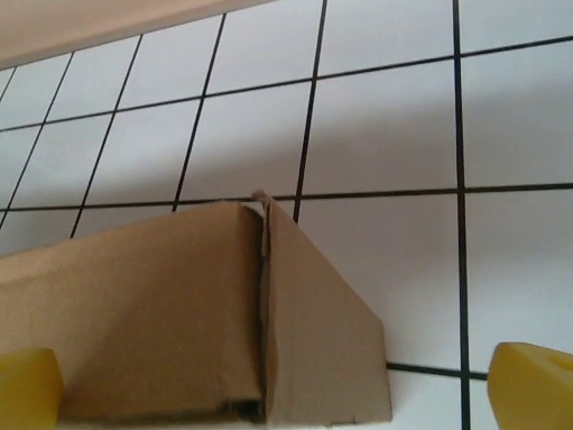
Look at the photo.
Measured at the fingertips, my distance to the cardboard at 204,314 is 0.7in.
